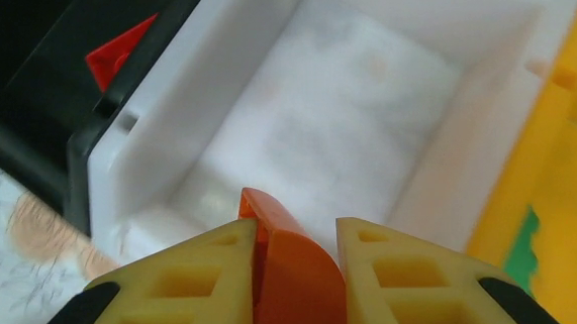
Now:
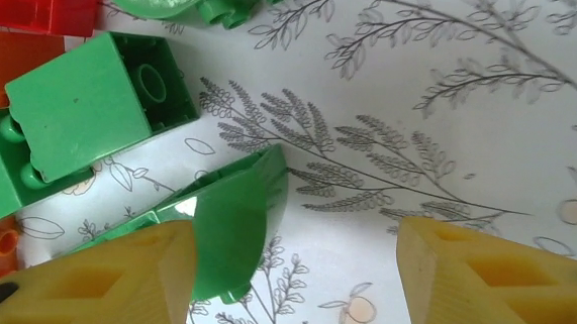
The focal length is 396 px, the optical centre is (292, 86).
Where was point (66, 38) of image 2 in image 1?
out of view
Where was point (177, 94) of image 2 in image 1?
out of view
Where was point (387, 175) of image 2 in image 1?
out of view
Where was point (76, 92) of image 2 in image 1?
out of view
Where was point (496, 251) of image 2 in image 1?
on the gripper
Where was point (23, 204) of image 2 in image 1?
out of view
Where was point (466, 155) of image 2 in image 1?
out of view
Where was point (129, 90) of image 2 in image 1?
out of view
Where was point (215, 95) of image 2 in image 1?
out of view
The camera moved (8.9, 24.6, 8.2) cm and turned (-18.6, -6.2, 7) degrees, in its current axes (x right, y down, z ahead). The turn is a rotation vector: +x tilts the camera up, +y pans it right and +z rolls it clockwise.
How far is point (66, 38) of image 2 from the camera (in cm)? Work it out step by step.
In image 1: out of view, so can't triangulate
Depth ≈ 14.3 cm
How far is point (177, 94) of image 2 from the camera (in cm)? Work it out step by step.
In image 1: out of view, so can't triangulate
Depth ≈ 13.4 cm
